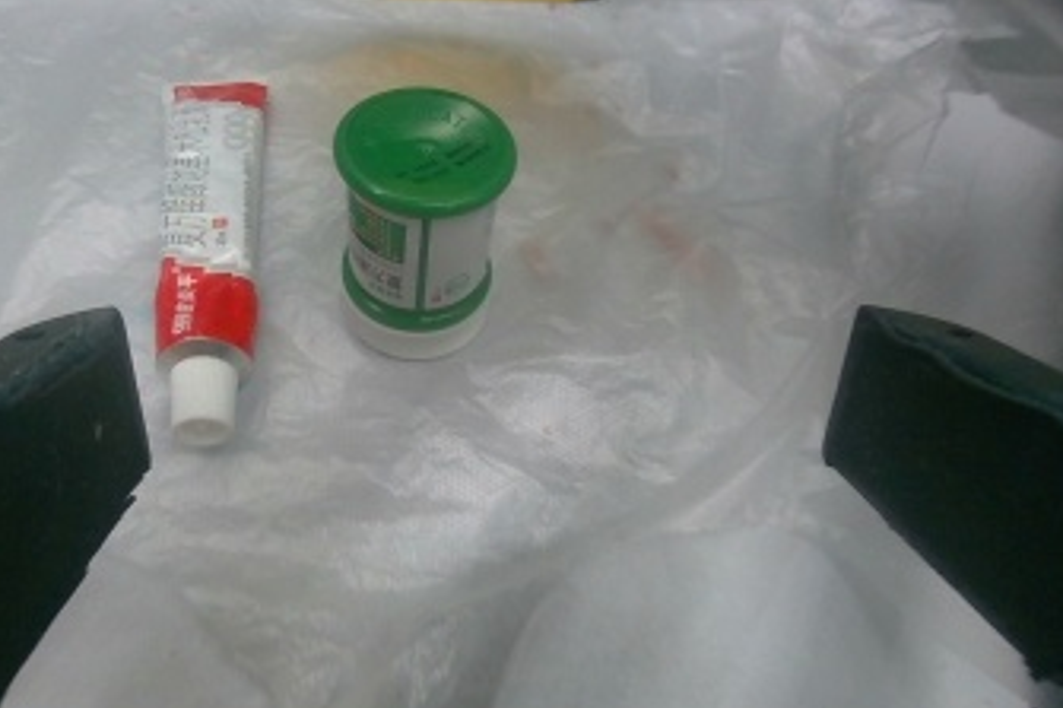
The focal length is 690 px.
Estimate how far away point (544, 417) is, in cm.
17.7
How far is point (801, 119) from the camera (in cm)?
25.3
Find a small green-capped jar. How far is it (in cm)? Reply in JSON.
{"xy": [423, 144], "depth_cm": 14.9}
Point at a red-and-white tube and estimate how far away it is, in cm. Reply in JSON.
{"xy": [214, 112], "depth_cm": 21.0}
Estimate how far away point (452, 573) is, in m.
0.154
